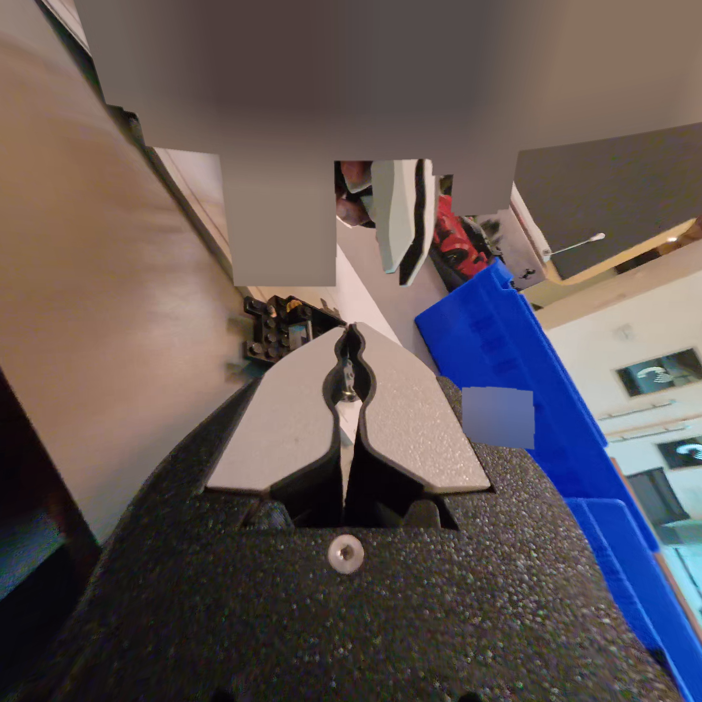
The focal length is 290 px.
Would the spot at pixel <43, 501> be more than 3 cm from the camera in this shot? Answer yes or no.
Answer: yes
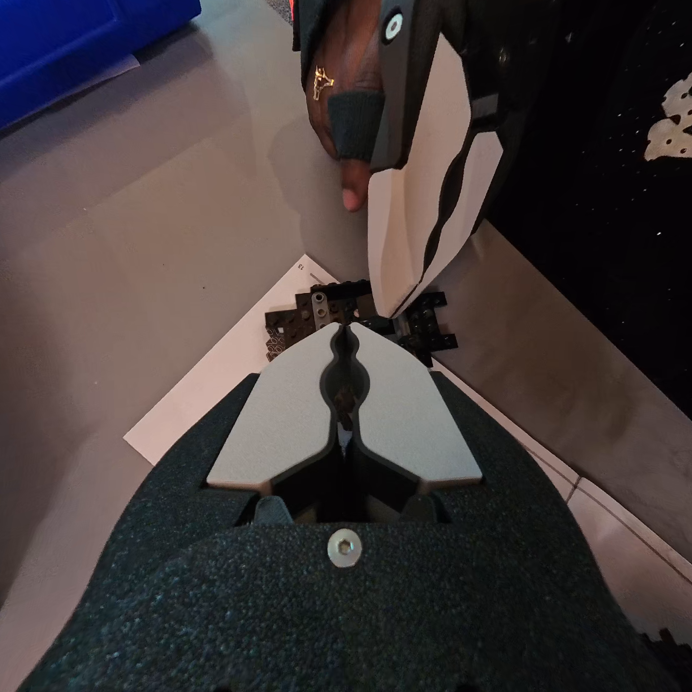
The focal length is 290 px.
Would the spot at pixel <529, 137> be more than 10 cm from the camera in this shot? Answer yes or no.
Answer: yes
